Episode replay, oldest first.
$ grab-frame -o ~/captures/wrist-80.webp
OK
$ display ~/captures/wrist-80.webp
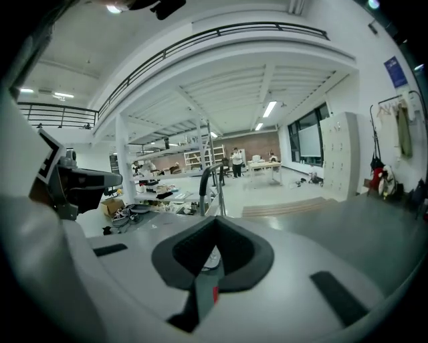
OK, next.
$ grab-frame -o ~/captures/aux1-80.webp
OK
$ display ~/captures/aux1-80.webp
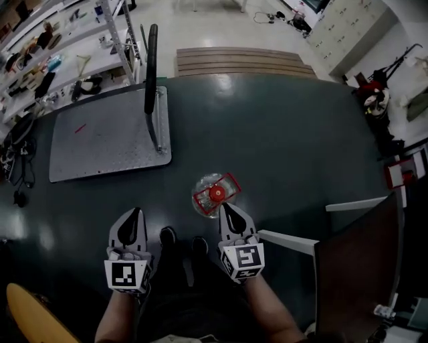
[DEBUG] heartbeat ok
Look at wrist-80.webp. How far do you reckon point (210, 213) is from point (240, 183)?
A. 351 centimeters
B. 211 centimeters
A
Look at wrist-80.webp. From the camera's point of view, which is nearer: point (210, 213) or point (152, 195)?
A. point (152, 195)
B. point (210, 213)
B
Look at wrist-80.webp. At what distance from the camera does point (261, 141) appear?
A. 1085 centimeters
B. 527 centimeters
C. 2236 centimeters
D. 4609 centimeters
B
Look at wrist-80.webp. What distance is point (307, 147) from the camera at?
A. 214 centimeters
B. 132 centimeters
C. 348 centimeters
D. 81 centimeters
C
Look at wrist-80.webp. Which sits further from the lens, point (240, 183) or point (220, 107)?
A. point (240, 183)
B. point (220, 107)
A
